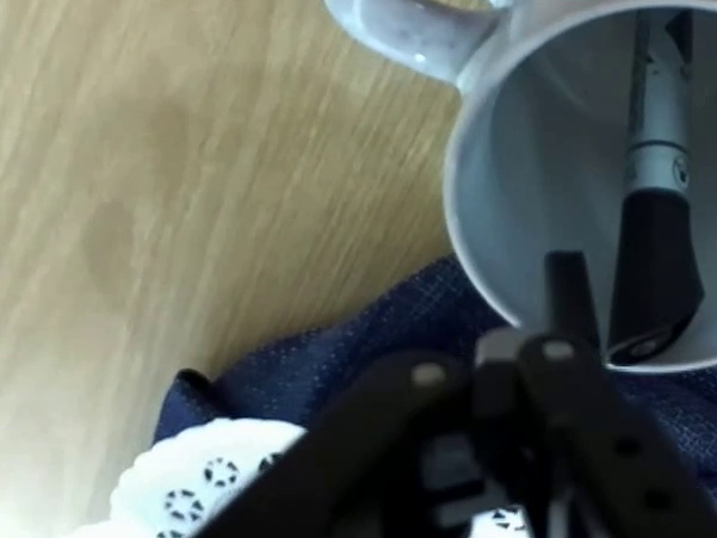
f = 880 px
Between the point at [217, 47] and the black marker at pixel [656, 240], what's closest to the camera? The black marker at pixel [656, 240]
From the camera's point of view, is the point at [150, 419] more than 71 centimeters away? True or false? False
From this vantage point, how far off is the point at [366, 235]? A rough figure will do. 34 centimeters
How far does the point at [44, 323] lie from the point of view of this shot? A rough figure will do. 40 centimeters
Can you tell how far the point at [716, 59] is from the camera? A rough figure will do. 24 centimeters
What's the depth of the point at [14, 0] in this frame? A rough figure will do. 32 centimeters
How far into the scene is the point at [493, 69], counting from the camera? A rough figure will do. 17 centimeters
